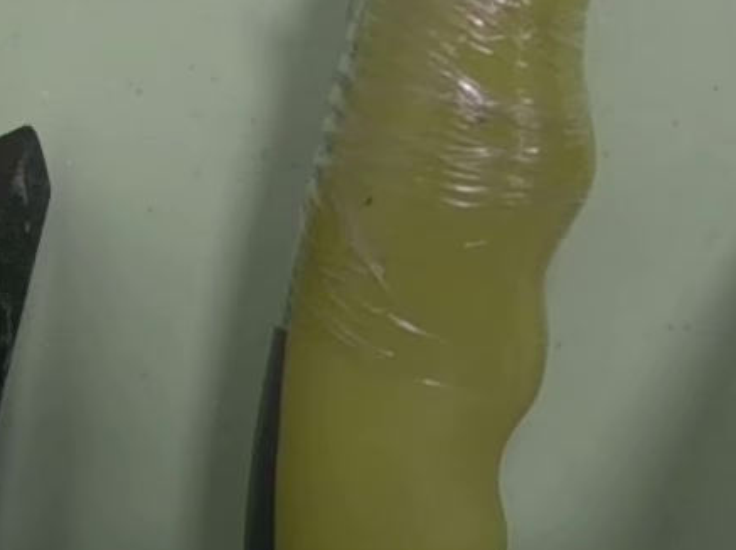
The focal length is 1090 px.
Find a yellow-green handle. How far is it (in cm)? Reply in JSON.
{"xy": [458, 162], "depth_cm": 10.5}
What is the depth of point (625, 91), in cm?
13.4
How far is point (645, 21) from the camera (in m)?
0.134
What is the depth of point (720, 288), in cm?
13.5
